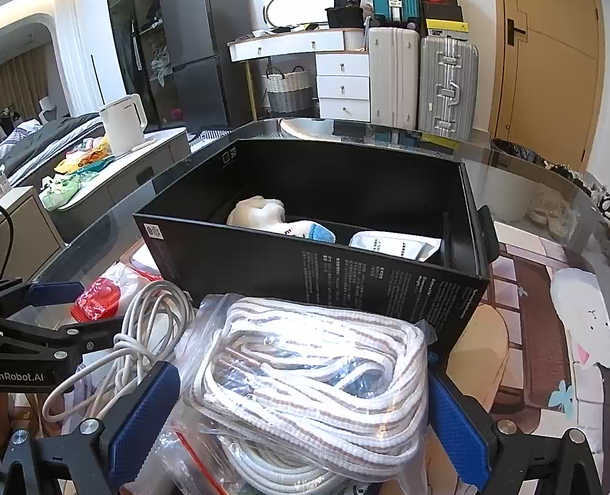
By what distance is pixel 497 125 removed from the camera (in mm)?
1716

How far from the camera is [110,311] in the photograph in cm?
15.8

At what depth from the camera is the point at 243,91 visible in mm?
2053

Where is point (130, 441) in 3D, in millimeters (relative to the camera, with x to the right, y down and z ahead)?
(-49, 52, 56)

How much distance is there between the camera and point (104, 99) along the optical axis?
2.359 m

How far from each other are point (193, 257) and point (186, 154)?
1.055 m

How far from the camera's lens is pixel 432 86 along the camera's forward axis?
1.400m

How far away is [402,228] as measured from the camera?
0.219m

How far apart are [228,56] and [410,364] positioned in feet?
7.756

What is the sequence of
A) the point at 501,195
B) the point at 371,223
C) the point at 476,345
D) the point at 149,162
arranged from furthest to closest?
the point at 149,162
the point at 501,195
the point at 371,223
the point at 476,345

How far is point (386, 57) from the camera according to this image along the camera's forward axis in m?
1.414

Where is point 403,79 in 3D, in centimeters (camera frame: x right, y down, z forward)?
(58.2, -102.5, 146.1)

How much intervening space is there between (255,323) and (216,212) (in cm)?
12.3

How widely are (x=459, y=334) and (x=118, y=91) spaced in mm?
3421

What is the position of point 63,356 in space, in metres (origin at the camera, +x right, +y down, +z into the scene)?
(-0.111, 0.045, 0.091)

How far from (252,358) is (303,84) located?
210.4 cm

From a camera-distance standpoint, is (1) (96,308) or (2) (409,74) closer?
(1) (96,308)

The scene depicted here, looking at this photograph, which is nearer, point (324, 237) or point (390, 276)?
point (390, 276)

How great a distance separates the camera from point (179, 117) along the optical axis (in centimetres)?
231.9

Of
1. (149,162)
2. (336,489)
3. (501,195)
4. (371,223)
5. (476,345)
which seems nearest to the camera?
(336,489)

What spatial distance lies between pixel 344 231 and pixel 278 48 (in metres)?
1.936

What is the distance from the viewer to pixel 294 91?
1826mm

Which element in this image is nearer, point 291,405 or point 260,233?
point 291,405
